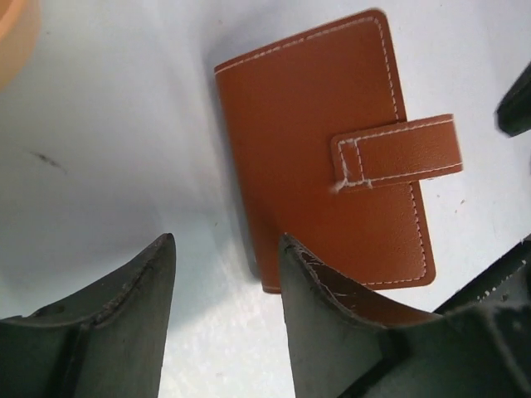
Lateral offset, tool tip to the card holder located at 334,157? Answer: 4.1 cm right.
How far ahead of the fingertips, in the direction they point, is the card holder located at 334,157? Answer: Approximately 1.7 cm.
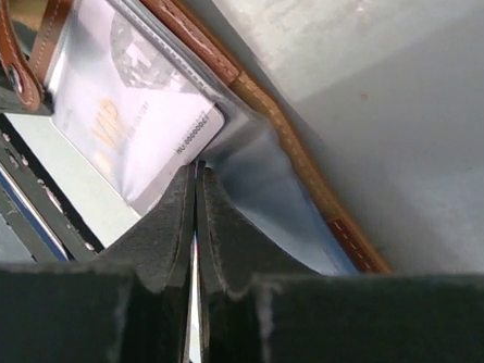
Lateral offset, tool tip to the white credit card located at 136,119? Answer: 1.8 cm left.
How far ahead of the fingertips, in the direction they point, is the white credit card located at 136,119? Answer: Approximately 1.3 cm.
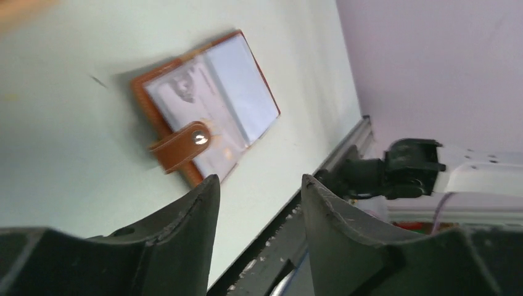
Lateral offset, tool tip to the shared card holder located at 182,144? Answer: 5.0 cm left.
How far ahead of the fingertips, in the direction they point, is the shared card holder located at 182,144? Answer: Approximately 3.0 cm.
